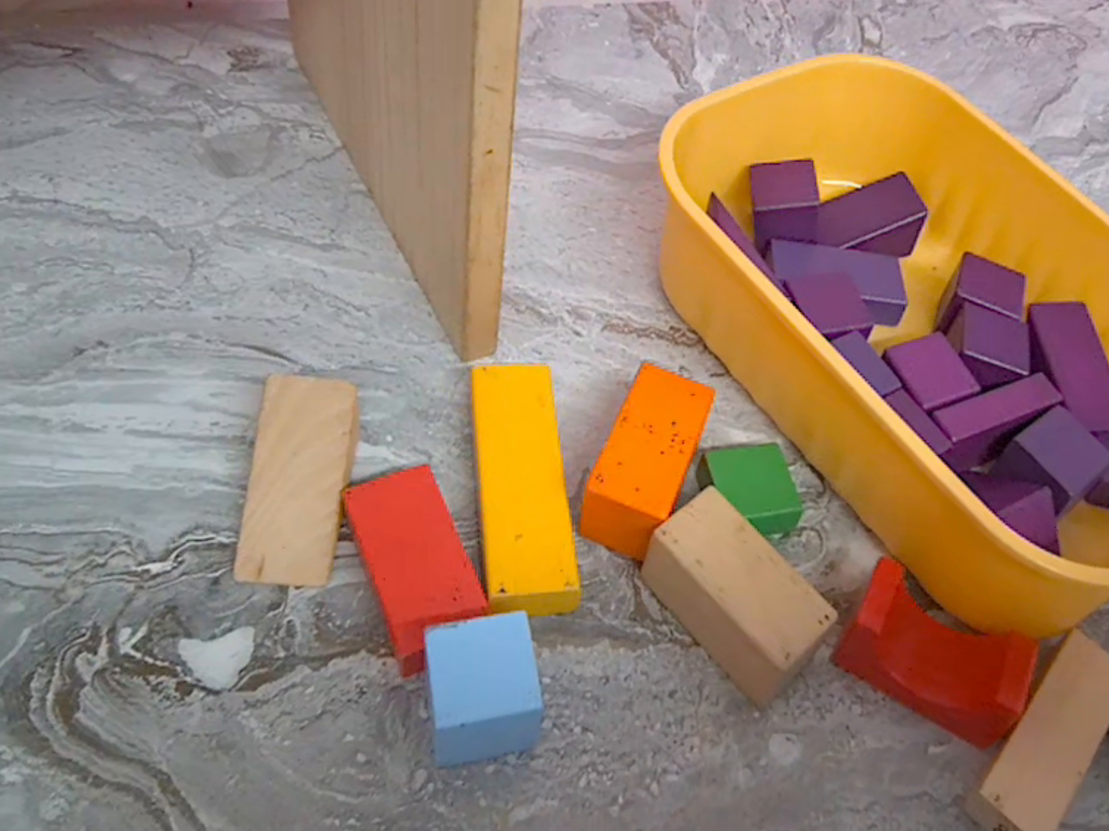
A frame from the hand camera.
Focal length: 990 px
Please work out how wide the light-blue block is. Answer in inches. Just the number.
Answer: 1.2
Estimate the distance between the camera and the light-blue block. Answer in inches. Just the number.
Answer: 11.3
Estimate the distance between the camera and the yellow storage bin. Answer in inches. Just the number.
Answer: 18.4
